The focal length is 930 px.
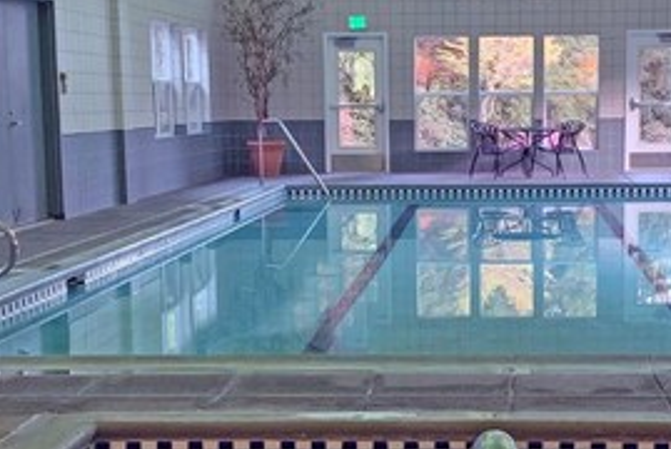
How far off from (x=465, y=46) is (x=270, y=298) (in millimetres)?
6320

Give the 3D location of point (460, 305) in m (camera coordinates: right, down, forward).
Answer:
(0.66, 0.42, 4.85)

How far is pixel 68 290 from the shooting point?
5.12 meters

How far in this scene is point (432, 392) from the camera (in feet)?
9.34

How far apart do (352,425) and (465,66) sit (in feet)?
28.2

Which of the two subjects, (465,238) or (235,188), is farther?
(235,188)

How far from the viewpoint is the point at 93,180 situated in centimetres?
778

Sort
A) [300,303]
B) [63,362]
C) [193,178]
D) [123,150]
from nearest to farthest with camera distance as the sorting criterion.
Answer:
[63,362], [300,303], [123,150], [193,178]

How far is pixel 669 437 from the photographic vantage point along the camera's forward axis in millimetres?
2481

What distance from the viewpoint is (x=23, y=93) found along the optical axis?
689cm

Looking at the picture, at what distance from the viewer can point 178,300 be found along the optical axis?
5.21 metres

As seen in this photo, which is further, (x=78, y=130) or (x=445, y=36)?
(x=445, y=36)

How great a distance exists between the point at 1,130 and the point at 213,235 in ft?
5.56

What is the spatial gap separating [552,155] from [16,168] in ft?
20.2

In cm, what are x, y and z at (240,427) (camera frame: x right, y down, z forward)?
(-25, 56, 265)

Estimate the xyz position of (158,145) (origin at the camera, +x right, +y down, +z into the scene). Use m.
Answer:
(-1.66, -0.76, 9.08)

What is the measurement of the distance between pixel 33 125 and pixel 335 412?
5.03 meters

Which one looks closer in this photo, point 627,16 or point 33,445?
point 33,445

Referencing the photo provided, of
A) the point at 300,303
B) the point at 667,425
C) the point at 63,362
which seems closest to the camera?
the point at 667,425

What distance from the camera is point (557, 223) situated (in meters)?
7.49

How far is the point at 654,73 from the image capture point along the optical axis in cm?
1044

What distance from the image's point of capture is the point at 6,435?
268 centimetres

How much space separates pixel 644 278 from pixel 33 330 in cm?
330
